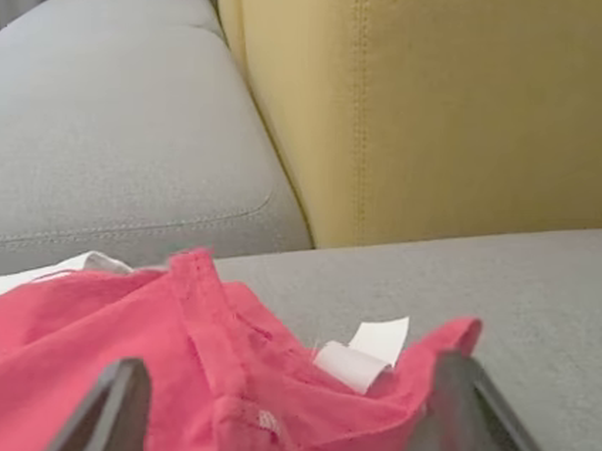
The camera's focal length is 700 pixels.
Q1. Guess how far the spot at (x=389, y=341) is from the lens.
A1. 31.1 cm

Q2. Along the optical axis, what's the offset from the spot at (x=328, y=41) to the spot at (x=179, y=7)?
A2. 137.2 cm

Q3. How far from the camera would you say the spot at (x=215, y=176) is?
A3. 69.8 cm

Q4. From the camera, how far is the spot at (x=189, y=441)?
A4. 22.6 cm

Q5. How far does the spot at (x=284, y=359) lie from the point of view of this shot?
A5. 27.0 cm

Q6. Would you say the spot at (x=199, y=329) sits under 10 cm away from the camera? (yes/no)
A6. No

Q7. How far does the spot at (x=179, y=7) sit from the spot at (x=189, y=441)?
A7. 187.5 cm

